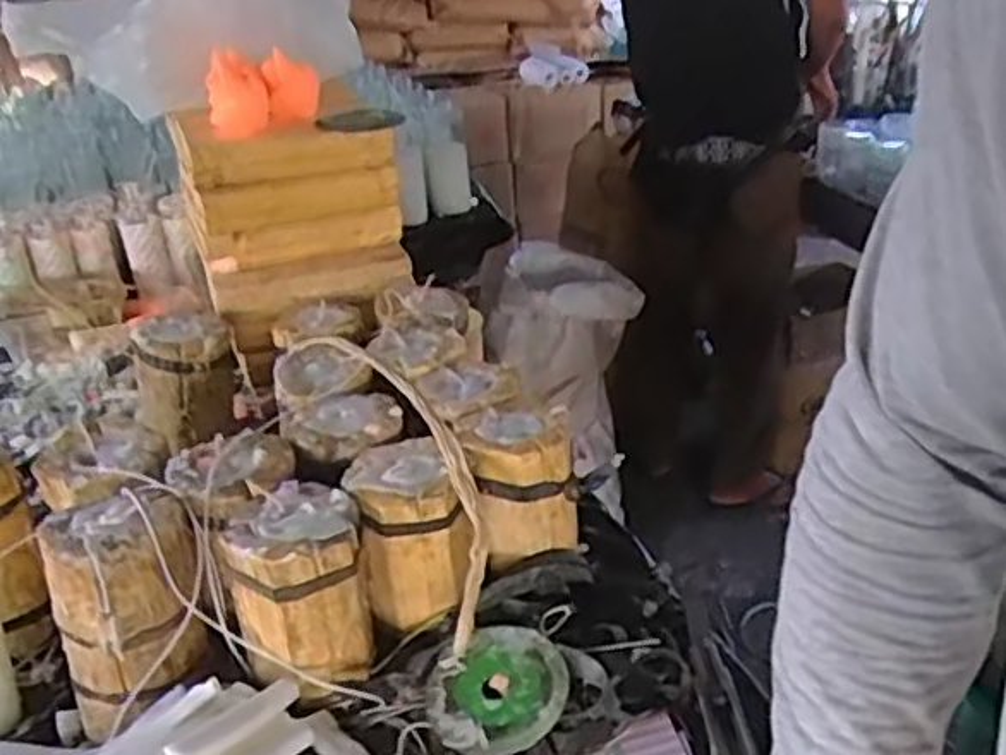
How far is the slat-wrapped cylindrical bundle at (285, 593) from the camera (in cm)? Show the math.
Opposite edges: (313, 482), (314, 677)
Real size: about 13.4 cm
Size in the image = sqrt((314 - 313)^2 + (677 - 482)^2) = 195 px
Focal length: about 970 px
Depth = focal length * real size / size in the image = 970 * 13.4 / 195 = 66.7 cm
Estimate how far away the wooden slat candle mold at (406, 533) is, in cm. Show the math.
Opposite edges: (386, 444), (432, 621)
Real size: about 13.6 cm
Size in the image = sqrt((432 - 386)^2 + (621 - 444)^2) = 183 px
Depth = focal length * real size / size in the image = 970 * 13.6 / 183 = 72.1 cm
